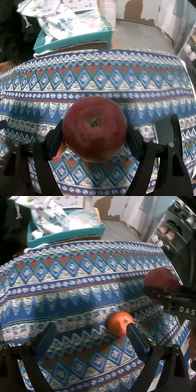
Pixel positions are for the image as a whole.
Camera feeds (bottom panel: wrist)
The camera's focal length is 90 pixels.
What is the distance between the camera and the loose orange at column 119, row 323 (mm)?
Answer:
142 millimetres
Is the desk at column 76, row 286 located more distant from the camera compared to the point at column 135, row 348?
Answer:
yep
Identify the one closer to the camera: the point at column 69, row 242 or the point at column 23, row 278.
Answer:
the point at column 23, row 278
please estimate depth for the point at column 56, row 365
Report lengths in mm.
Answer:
109 millimetres
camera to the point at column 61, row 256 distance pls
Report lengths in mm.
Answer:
196 millimetres
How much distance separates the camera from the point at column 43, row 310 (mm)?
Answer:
145 millimetres
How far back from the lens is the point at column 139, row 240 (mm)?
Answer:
1128 millimetres
